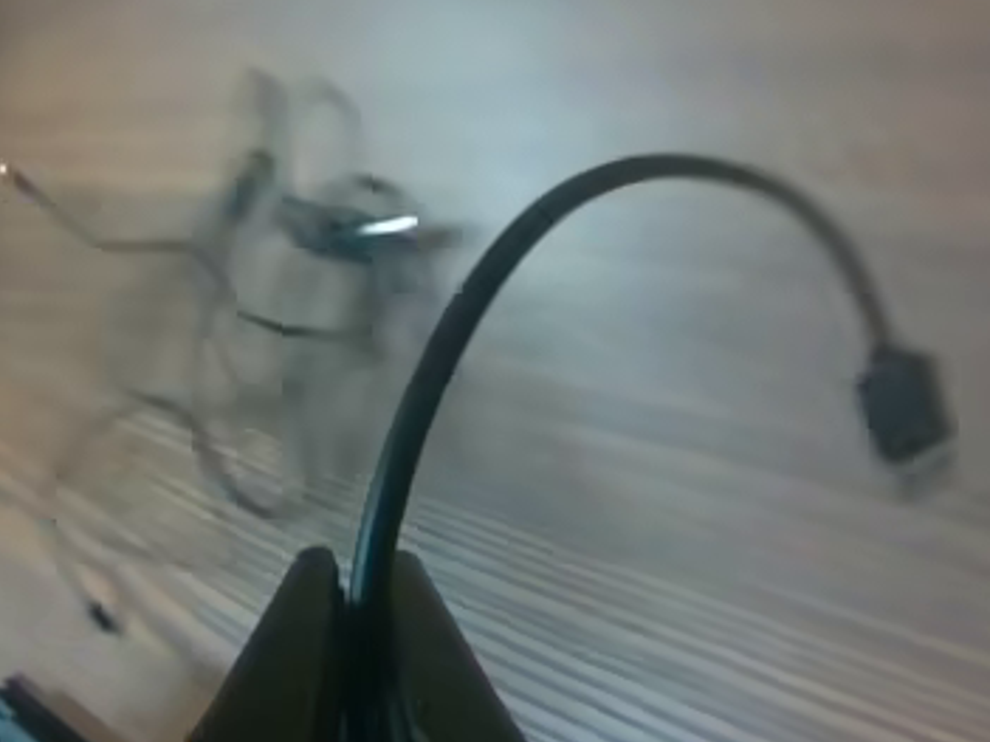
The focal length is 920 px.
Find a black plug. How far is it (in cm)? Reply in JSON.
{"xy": [903, 407], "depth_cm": 27.5}
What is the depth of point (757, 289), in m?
0.307
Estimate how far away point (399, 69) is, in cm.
42.6
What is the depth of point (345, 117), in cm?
44.8
